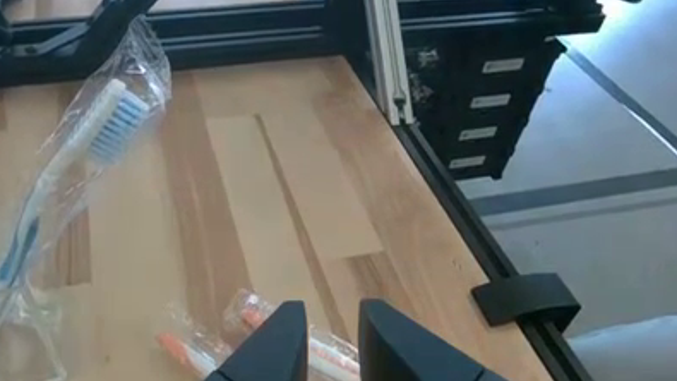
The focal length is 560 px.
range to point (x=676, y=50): 97.4 in
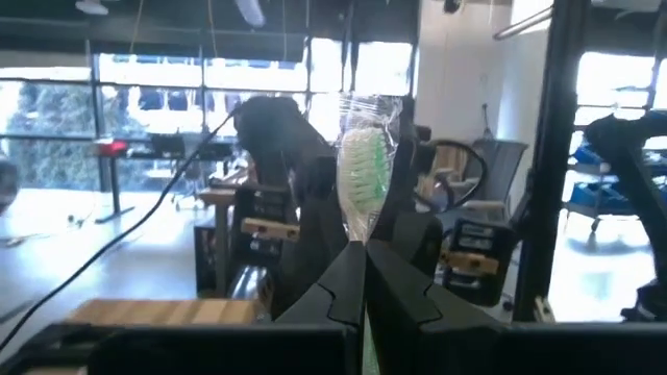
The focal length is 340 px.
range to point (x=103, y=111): 159.3 in
